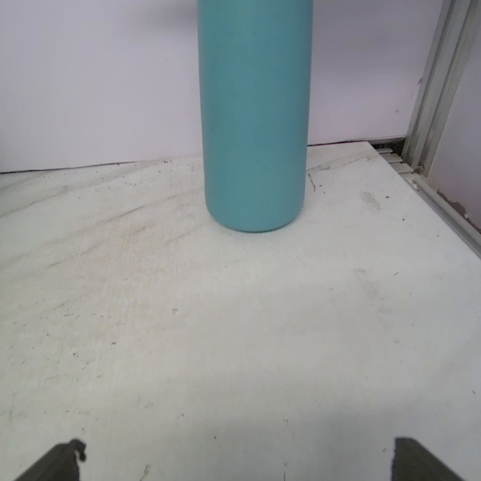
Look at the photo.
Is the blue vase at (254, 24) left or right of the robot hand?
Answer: right
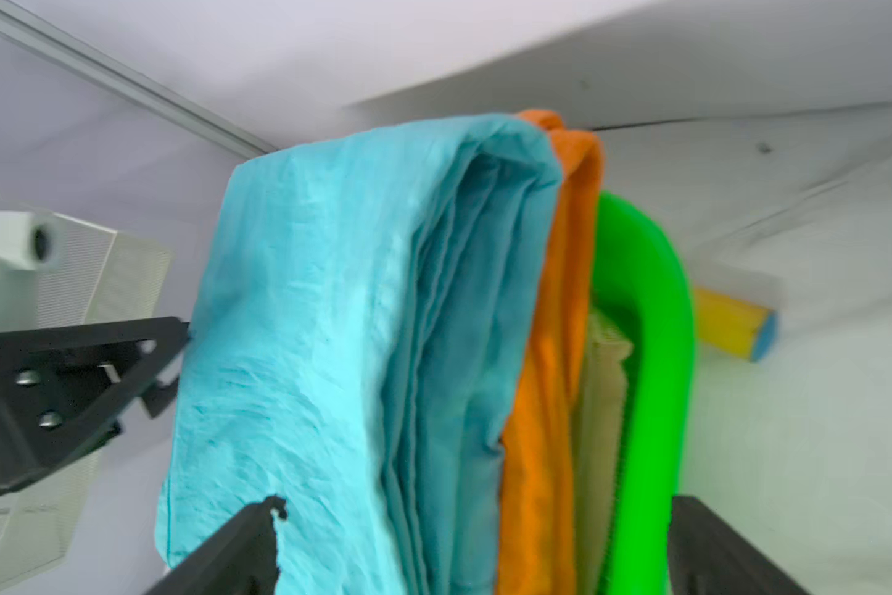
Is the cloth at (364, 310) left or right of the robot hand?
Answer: left
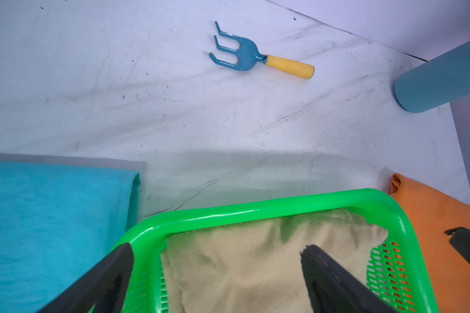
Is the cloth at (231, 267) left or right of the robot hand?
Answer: right
